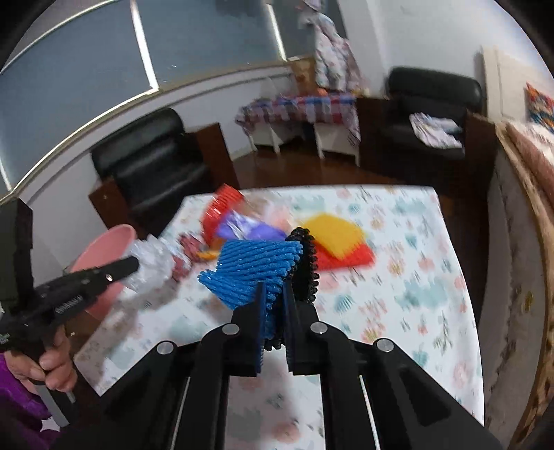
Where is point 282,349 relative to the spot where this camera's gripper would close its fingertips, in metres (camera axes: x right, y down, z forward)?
(0.006, 0.076, 0.059)

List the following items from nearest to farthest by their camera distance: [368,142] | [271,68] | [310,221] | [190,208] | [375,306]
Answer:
[375,306]
[310,221]
[190,208]
[368,142]
[271,68]

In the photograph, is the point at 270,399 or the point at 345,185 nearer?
the point at 270,399

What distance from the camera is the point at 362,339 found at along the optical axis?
17.7 centimetres

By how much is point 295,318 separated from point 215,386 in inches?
1.89

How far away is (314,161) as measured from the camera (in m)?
1.689

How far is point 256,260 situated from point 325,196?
247 millimetres

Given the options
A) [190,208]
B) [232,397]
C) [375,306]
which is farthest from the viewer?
[190,208]

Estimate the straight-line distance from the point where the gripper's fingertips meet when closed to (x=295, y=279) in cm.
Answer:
1.9

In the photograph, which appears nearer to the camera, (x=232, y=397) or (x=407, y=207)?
(x=232, y=397)

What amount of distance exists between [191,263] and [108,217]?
98.8cm

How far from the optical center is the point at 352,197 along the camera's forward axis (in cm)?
34.2

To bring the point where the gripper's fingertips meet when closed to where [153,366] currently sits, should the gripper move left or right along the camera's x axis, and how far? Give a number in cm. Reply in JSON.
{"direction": "left", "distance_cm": 4.5}

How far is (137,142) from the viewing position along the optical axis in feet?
4.111

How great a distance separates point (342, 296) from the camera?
8.68 inches

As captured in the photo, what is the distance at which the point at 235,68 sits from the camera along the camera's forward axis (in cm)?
163.4

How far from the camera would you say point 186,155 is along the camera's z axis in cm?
136.7

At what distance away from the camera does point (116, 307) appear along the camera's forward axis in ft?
0.865

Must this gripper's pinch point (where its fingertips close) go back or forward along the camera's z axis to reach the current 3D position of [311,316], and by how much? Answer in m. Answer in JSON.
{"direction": "back", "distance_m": 0.037}

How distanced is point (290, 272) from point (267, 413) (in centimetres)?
13.4

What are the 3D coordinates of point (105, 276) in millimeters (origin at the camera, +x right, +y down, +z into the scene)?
(-153, 37, 146)

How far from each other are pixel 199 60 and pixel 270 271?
2180 millimetres

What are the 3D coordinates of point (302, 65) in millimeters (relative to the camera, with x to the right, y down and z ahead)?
(242, -1480, 1418)

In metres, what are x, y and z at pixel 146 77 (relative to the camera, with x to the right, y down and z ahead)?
(-1.074, -1.327, 1.172)

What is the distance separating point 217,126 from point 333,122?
32.16 inches

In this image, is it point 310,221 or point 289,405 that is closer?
point 289,405

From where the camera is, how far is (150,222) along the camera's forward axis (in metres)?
1.091
